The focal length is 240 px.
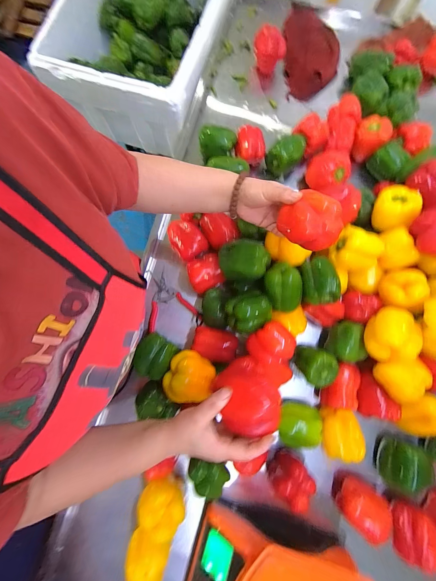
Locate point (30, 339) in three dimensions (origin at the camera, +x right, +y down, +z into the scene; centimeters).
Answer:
(-16.7, 4.4, 21.5)

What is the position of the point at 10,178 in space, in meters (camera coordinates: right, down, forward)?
(-0.155, -0.084, 0.180)

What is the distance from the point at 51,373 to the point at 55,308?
0.07 meters

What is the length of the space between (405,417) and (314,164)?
0.57 m

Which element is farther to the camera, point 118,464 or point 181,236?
point 181,236

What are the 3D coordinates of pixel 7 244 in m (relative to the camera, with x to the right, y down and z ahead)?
(-0.162, -0.035, 0.185)

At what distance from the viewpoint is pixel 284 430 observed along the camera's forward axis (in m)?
0.47

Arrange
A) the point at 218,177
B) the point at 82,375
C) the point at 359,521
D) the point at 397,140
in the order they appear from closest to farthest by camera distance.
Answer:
the point at 82,375, the point at 218,177, the point at 359,521, the point at 397,140

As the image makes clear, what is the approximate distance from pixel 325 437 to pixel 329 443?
0.036ft

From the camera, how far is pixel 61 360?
0.826 feet

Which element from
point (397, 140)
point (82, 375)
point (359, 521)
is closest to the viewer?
point (82, 375)

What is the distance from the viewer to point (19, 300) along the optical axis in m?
0.20

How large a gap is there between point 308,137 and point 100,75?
579 millimetres

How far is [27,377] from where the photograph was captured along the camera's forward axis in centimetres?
22.5

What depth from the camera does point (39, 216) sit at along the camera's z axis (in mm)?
200

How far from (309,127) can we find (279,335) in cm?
52.8

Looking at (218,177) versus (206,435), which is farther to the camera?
(218,177)

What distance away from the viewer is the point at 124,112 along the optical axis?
73.7cm

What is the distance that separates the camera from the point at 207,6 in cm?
68.9

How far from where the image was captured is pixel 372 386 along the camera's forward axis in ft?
1.66

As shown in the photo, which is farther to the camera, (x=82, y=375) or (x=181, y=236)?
(x=181, y=236)

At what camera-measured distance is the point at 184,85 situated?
670mm

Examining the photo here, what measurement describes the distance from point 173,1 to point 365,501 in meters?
1.44
